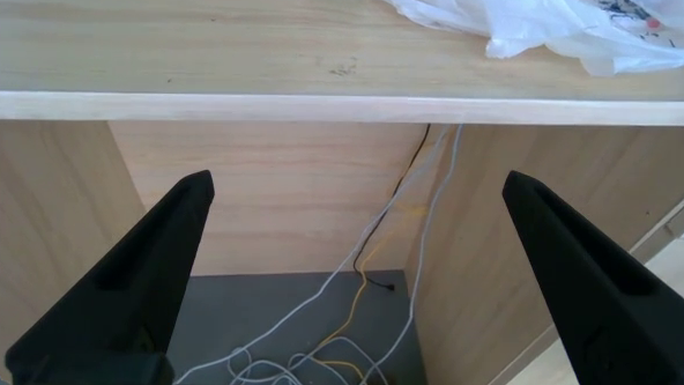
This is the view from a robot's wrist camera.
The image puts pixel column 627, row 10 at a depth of 360 mm.
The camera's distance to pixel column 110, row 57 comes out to 209 mm.
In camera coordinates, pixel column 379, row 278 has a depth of 1222 mm.
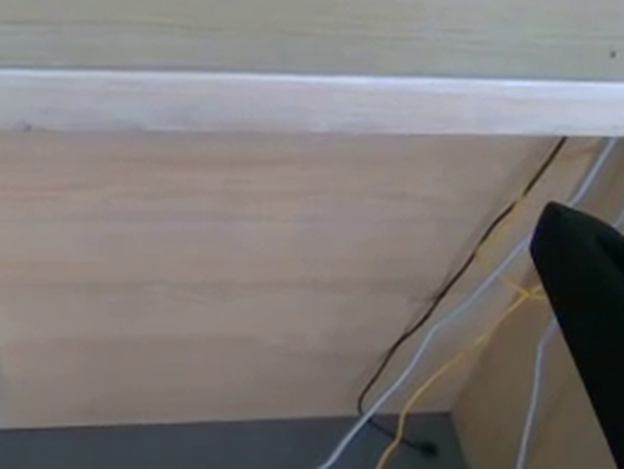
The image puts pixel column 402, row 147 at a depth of 903 mm.
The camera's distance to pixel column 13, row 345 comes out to 988 mm.
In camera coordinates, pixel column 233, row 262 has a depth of 966 mm.
